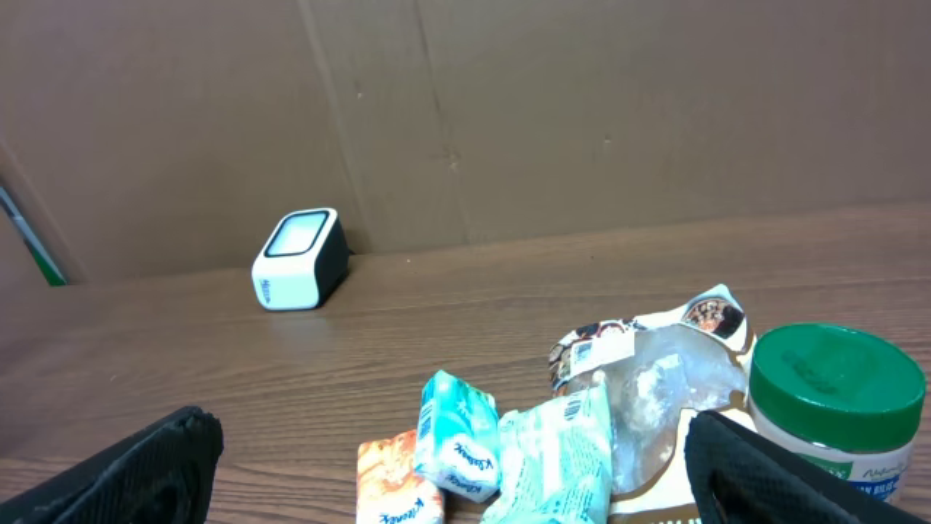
Input: If image x increased to the left instead, would the x of the packet seen at (457, 428) minus the x of the green-lidded jar be positive or negative?
Output: positive
Input: Which direction, right or left as seen in the image, should the packet seen at (457, 428) be nudged to get it farther from the green-lidded jar?
Output: left
